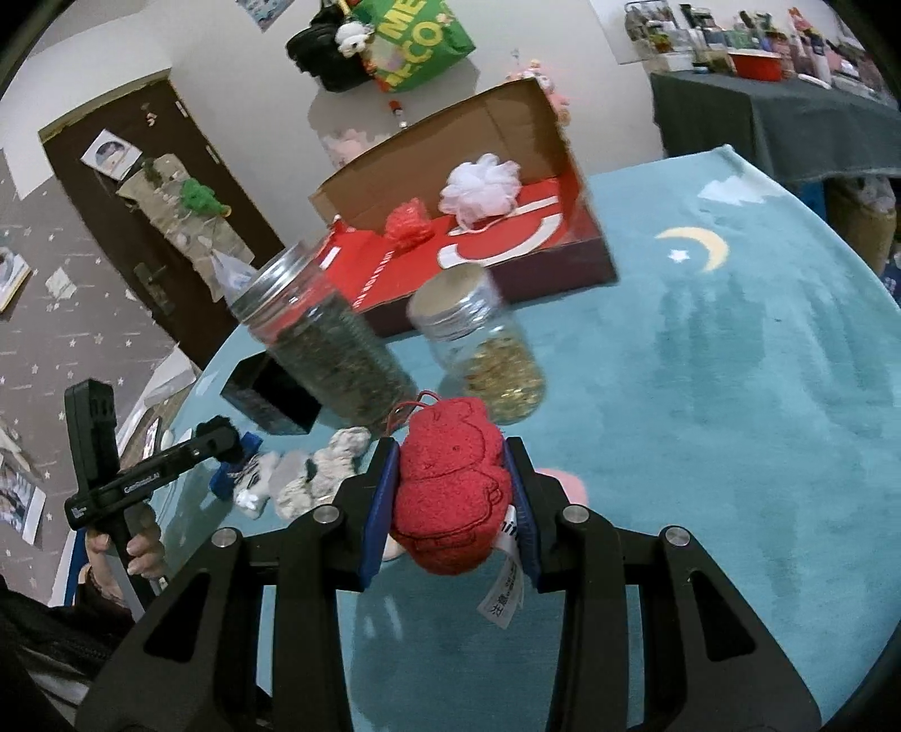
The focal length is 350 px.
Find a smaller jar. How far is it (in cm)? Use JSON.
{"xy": [473, 334], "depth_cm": 14.8}
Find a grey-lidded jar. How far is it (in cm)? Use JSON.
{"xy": [289, 308], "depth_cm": 16.3}
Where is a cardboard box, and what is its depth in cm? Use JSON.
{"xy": [545, 250], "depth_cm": 20.1}
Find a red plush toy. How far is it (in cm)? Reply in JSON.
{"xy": [455, 494], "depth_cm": 9.8}
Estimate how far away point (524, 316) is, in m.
0.239
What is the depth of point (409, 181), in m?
0.441
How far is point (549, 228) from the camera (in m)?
0.303
